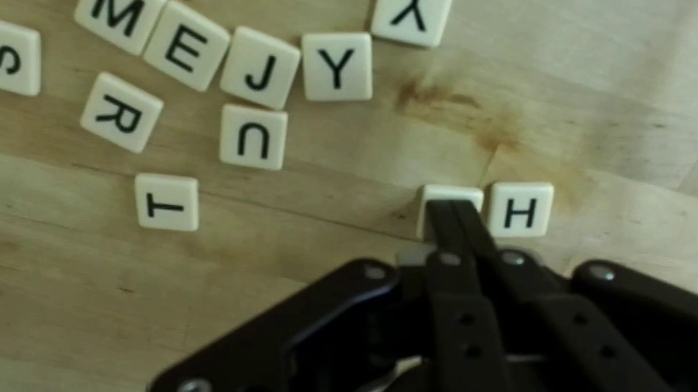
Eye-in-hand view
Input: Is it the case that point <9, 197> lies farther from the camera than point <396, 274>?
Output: Yes
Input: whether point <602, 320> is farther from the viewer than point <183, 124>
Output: No
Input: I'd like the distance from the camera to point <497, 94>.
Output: 15.4 cm from the camera.
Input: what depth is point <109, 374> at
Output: Around 21.7 cm.
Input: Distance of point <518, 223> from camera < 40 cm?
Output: Yes
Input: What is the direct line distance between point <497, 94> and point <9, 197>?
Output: Somewhere around 15.6 cm.
